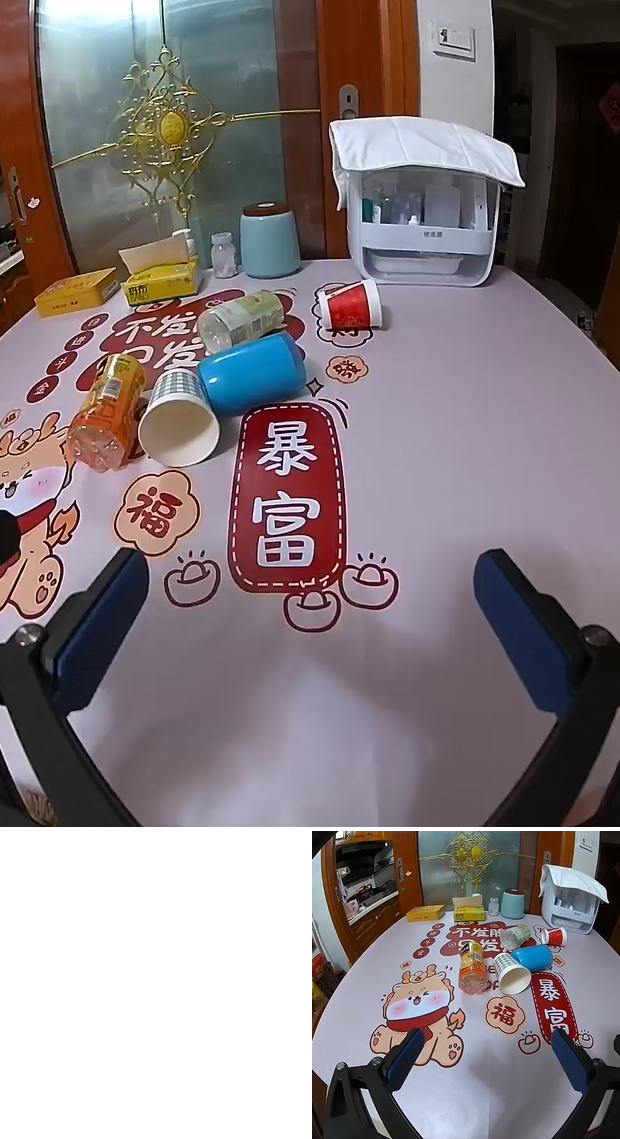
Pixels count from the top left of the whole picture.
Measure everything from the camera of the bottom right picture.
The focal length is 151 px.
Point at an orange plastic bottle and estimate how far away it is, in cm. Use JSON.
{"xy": [471, 967], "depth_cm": 30.3}
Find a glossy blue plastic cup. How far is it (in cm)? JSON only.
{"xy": [533, 956], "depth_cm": 35.5}
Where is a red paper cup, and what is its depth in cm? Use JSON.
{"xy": [554, 936], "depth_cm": 45.9}
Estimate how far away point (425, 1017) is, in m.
0.290
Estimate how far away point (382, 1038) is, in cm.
24.7
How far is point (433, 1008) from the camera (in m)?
0.306
